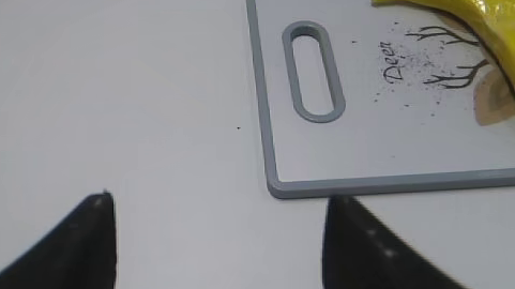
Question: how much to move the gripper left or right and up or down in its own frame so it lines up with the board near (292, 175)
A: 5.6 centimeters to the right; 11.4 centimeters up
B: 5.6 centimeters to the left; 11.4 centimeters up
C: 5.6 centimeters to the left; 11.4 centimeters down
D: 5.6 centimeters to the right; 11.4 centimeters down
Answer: D

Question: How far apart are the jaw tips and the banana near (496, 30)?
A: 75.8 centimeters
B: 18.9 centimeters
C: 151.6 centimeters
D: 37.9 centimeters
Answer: D

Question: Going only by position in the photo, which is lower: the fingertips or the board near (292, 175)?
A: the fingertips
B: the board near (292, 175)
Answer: A

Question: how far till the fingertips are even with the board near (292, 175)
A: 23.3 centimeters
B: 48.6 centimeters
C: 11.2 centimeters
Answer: A

